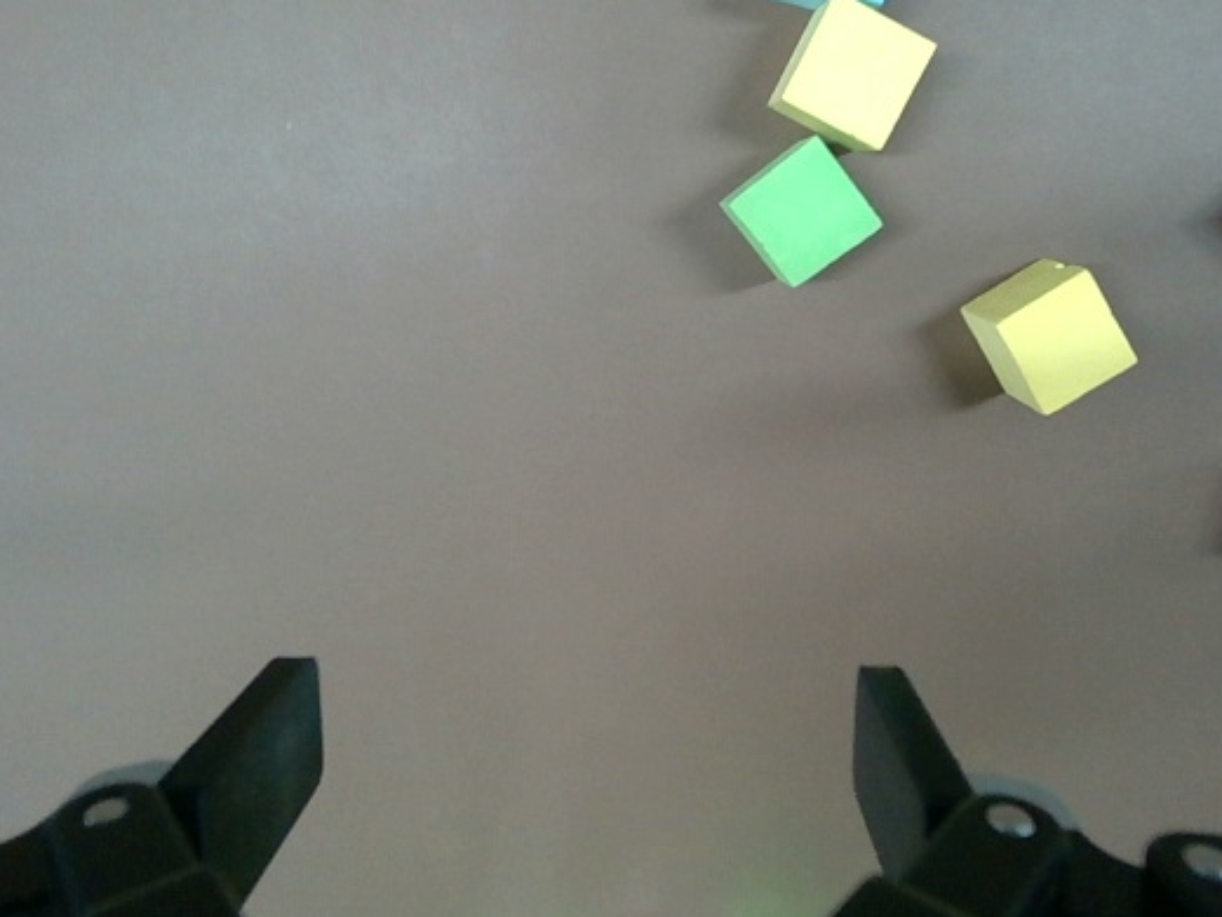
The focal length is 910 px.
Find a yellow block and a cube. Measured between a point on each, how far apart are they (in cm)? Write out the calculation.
Yellow block: at (856, 69), depth ≈ 47.2 cm
Cube: at (1049, 335), depth ≈ 50.4 cm
Gap across the image ≈ 17.8 cm
Depth gap = 50.4 - 47.2 = 3.2 cm
Total distance = sqrt(gap across the image^2 + depth gap^2) = sqrt(17.8^2 + 3.2^2) = 18.1 cm
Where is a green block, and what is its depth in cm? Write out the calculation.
Pixel: (804, 215)
Edge pixels: (755, 248), (849, 177)
Apparent size = sqrt((849 - 755)^2 + (248 - 177)^2) = 118 px
Actual size ≈ 6.2 cm
Depth = focal length * actual size / apparent size = 910 * 6.2 / 118 = 47.8 cm
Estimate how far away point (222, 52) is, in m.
0.531
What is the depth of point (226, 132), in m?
0.540
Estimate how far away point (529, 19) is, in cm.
52.8
